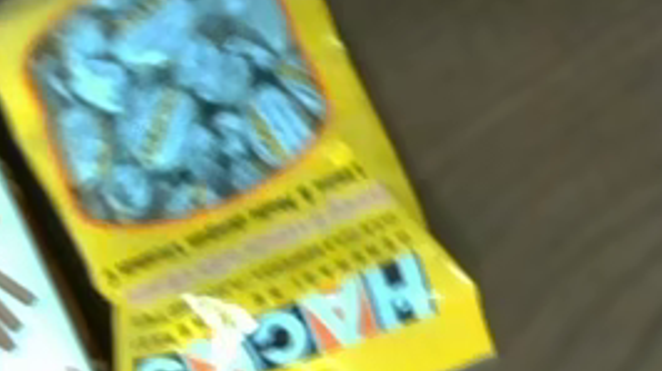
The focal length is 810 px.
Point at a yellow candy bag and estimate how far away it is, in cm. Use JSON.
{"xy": [197, 128], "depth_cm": 23.9}
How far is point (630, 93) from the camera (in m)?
0.259
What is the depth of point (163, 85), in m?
0.241
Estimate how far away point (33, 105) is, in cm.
24.3
